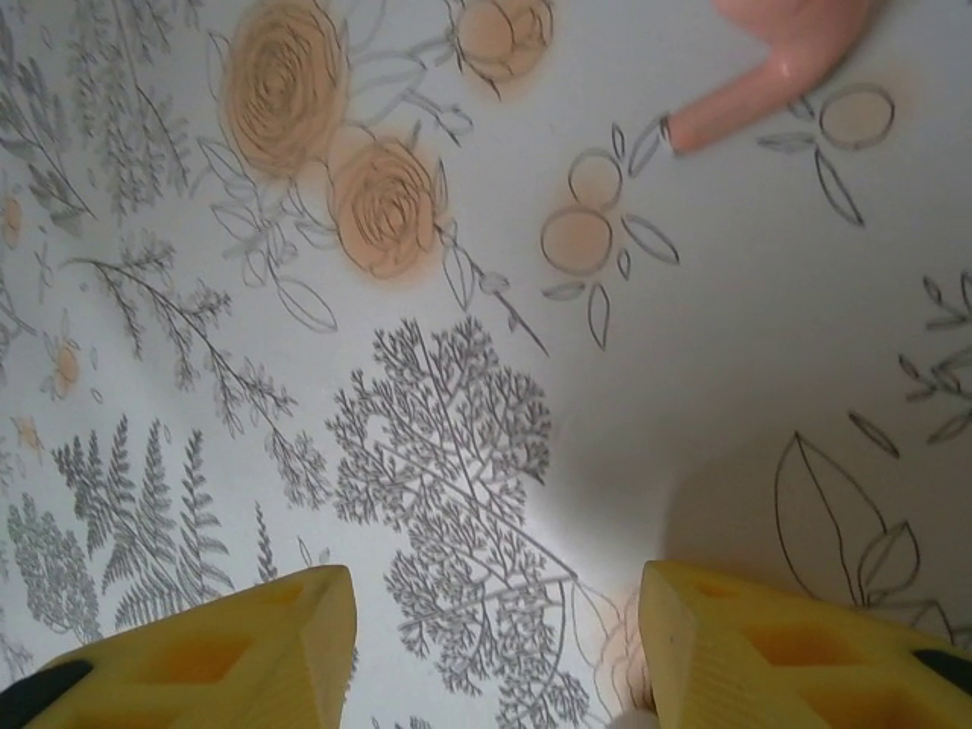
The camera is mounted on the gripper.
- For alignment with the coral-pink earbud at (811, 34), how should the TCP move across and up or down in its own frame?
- Go 4.0 centimeters right and 7.8 centimeters up.
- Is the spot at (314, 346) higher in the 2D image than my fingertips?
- Yes.
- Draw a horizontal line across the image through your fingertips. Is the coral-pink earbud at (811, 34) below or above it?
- In the image, the coral-pink earbud at (811, 34) is above the fingertips.
